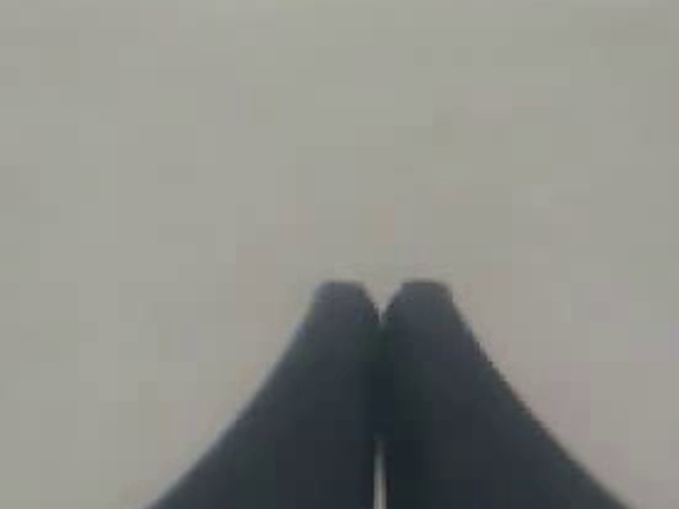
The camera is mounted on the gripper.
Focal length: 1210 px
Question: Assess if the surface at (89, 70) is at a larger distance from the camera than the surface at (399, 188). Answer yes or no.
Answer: Yes

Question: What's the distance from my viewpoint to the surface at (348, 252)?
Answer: About 0.433 meters

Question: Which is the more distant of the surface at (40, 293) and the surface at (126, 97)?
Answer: The surface at (126, 97)

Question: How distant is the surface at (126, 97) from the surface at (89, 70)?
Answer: About 0.032 meters

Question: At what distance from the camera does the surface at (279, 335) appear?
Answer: About 0.408 meters

